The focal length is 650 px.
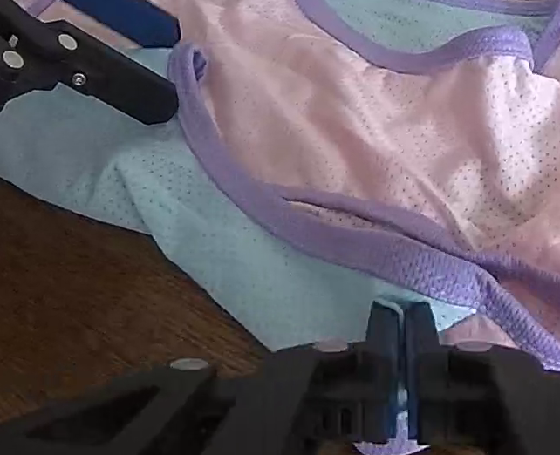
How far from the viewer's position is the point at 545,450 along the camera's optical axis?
0.063 meters

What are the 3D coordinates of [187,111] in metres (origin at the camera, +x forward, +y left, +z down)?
(0.237, 0.035, -0.042)

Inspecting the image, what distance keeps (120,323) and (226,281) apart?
0.036 meters

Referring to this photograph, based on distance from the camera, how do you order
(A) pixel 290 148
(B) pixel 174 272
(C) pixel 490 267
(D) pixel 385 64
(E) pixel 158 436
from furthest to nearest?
1. (D) pixel 385 64
2. (A) pixel 290 148
3. (B) pixel 174 272
4. (C) pixel 490 267
5. (E) pixel 158 436

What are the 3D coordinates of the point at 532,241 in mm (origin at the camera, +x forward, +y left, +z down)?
(182, -74, 5)

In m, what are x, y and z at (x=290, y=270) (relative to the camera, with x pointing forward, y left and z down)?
(0.188, -0.003, 0.012)

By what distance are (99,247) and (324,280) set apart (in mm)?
83

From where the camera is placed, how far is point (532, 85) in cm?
21.1

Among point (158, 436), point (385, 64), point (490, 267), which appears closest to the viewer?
point (158, 436)

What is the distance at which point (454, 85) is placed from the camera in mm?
223

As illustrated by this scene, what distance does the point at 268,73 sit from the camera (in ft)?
0.848

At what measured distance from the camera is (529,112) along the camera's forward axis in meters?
0.208

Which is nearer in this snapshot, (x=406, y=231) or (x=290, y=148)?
(x=406, y=231)

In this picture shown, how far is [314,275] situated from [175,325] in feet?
0.147

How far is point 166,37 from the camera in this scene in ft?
0.848

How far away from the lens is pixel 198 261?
0.201 meters

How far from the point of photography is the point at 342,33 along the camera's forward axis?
0.892ft

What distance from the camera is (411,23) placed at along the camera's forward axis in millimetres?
276

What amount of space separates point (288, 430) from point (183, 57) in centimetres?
20.0

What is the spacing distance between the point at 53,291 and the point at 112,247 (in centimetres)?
2.5

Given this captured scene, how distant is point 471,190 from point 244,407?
0.144 metres

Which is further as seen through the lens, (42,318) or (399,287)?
(42,318)

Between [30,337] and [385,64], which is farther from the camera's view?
[385,64]
